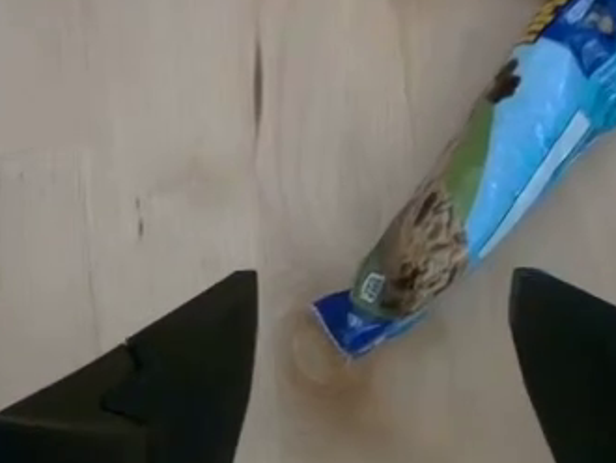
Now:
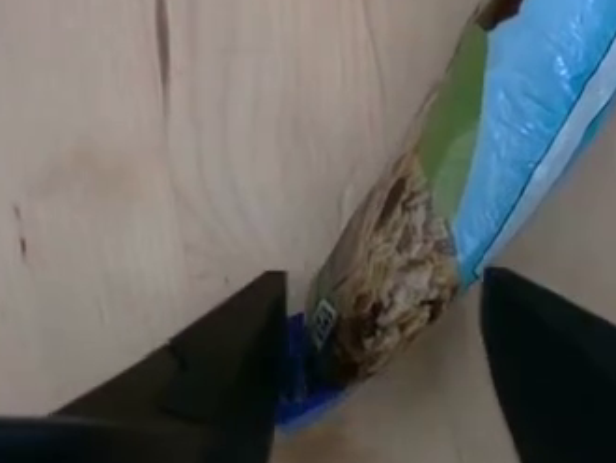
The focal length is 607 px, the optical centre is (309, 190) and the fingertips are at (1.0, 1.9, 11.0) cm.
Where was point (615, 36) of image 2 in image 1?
[573, 115]
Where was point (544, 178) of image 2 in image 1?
[525, 200]
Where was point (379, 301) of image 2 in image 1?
[417, 268]
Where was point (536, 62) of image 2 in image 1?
[524, 127]
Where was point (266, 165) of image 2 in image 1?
[327, 181]
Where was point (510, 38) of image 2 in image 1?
[508, 110]
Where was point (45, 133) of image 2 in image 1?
[163, 147]
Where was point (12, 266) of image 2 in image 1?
[130, 244]
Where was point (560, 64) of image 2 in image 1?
[539, 129]
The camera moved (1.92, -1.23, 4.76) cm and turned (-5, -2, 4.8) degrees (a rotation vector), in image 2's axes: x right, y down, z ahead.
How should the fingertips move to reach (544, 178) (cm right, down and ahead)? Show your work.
Same point in image 1: (525, 200)
Lens distortion: small
With the camera's turn undone = (525, 200) rotated by (5, 2, -4.8) degrees = (548, 127)
Shift in y = 127 - 178 = -51 px
Pixels from centre = 127 - 190 = -63 px
Depth = (focal length × move down - pixels from centre × move ahead) / shift = (607 × (-1.23) - (-63) × 4.76) / (-51) = (-746.61 - (-299.88)) / (-51) = -446.73 / (-51) = 8.8 cm
Right of the camera = (x - centre x) × depth / focal length = (544 - 309) × 8.8 / 607 = 3.4 cm
Down from the camera = (y - centre y) × depth / focal length = (178 - 190) × 8.8 / 607 = -0.2 cm
Offset = (right, down, depth) - fingertips = (3.4, -0.2, 8.8) - (1.0, 1.9, 11.0) = (2.4, -2.1, -2.2) cm
Between the fingers? no
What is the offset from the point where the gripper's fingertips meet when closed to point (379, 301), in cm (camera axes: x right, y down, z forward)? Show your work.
Same point in image 1: (417, 268)
Lens distortion: small
With the camera's turn undone = (417, 268) rotated by (5, 2, -4.8) degrees = (442, 205)
Shift in y = 205 - 301 = -96 px
Pixels from centre = 205 - 190 = 15 px
Depth = (focal length × move down - pixels from centre × move ahead) / shift = (607 × (-1.23) - 15 × 4.76) / (-96) = (-746.61 - 71.4) / (-96) = -818.01 / (-96) = 8.5 cm
Right of the camera = (x - centre x) × depth / focal length = (379 - 309) × 8.5 / 607 = 1.0 cm
Down from the camera = (y - centre y) × depth / focal length = (301 - 190) × 8.5 / 607 = 1.6 cm
Offset = (right, down, depth) - fingertips = (1.0, 1.6, 8.5) - (1.0, 1.9, 11.0) = (0.0, -0.3, -2.5) cm
Between the fingers? maybe
